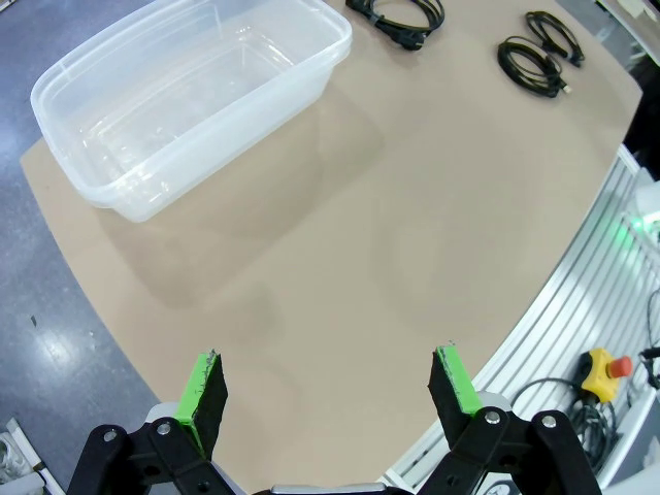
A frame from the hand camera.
What's the camera depth reading for the point at (496, 414)?
A: 4 inches
B: 2 inches
A

Could you estimate how far the point at (80, 187) is from the camera?
A: 10 inches
B: 24 inches
C: 16 inches
A

How much further from the lens than the point at (310, 340) is the point at (32, 231)?
A: 19 inches
B: 12 inches
C: 7 inches
D: 32 inches
D

In terms of distance to the camera, which is greater: the point at (258, 70) or the point at (380, 367)?
A: the point at (258, 70)
B: the point at (380, 367)
A

Report the depth value at the point at (322, 163).
A: 17 inches
B: 9 inches
A

Could you work out the distance between the point at (380, 367) and the point at (258, 70)?
A: 16 inches
B: 34 inches
A

